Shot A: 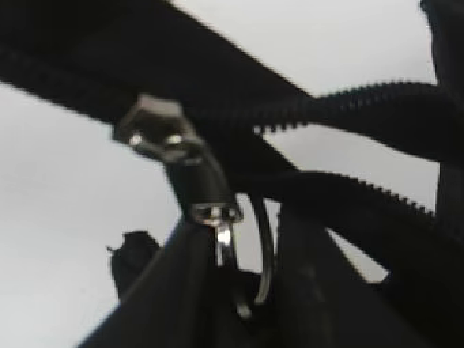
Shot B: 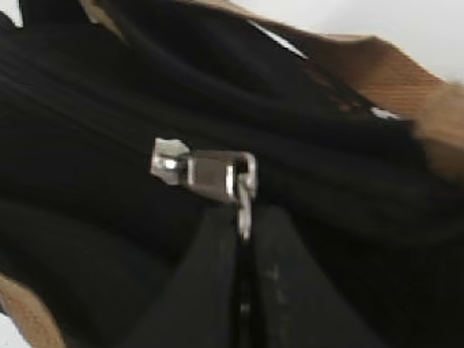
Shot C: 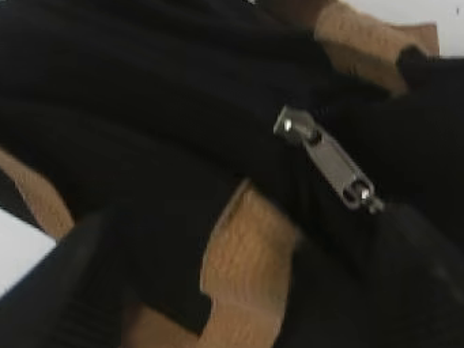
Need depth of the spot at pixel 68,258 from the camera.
Around 10.0 cm.

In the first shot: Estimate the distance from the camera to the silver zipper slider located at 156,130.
The camera is 10.3 cm from the silver zipper slider located at 156,130.

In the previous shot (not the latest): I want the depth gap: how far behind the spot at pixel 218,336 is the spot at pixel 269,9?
Just about 26.6 cm.

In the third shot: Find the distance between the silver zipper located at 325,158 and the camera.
The silver zipper located at 325,158 sits about 18.9 cm away.

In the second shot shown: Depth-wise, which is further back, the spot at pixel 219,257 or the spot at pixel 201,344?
The spot at pixel 219,257 is deeper.

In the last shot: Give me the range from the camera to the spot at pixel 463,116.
Roughly 18.9 cm.

